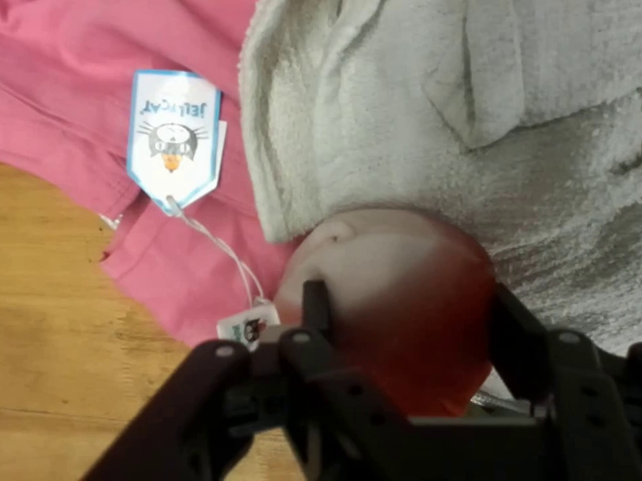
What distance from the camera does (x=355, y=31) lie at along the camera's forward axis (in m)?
0.161

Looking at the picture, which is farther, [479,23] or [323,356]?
[479,23]

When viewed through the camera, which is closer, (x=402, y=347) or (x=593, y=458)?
(x=593, y=458)

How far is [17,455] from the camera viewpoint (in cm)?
31.7

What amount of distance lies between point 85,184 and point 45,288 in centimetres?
10.1

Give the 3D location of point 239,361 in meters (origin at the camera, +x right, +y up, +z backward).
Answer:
(-0.019, -0.028, -0.112)

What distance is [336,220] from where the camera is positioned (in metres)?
0.166

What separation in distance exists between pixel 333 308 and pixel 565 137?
0.285 feet

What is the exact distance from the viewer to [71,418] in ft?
0.993

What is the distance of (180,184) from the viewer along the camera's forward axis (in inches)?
7.04

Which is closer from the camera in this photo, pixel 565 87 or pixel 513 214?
pixel 565 87

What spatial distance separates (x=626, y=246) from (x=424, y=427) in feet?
0.393

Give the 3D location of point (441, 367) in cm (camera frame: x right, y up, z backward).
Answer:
(3.7, -4.0, -15.3)

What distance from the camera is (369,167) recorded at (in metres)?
0.169

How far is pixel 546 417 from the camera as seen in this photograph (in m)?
0.099

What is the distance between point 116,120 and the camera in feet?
0.613

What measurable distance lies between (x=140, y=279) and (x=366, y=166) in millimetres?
136

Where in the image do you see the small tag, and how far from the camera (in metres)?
(174, 141), 0.178 metres
